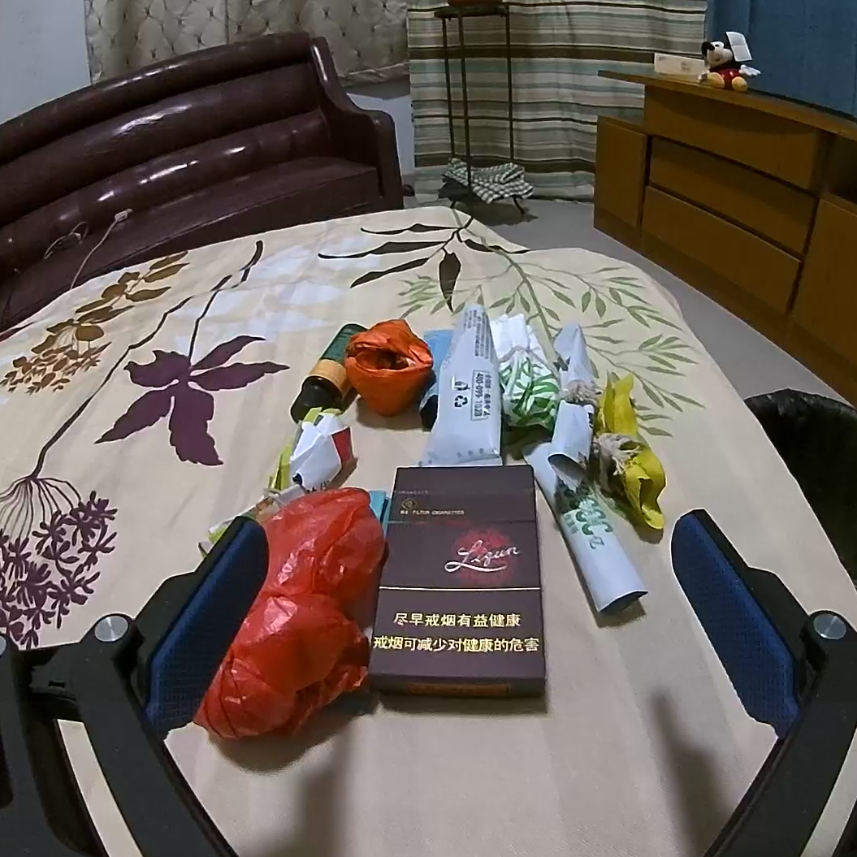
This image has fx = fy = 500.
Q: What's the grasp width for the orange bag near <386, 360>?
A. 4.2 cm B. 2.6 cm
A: A
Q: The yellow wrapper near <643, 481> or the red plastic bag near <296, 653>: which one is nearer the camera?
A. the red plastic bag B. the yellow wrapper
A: A
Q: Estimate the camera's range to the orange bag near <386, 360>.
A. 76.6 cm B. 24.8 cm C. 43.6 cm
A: B
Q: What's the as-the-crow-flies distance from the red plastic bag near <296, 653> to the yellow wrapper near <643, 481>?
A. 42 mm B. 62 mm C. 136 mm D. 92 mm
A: C
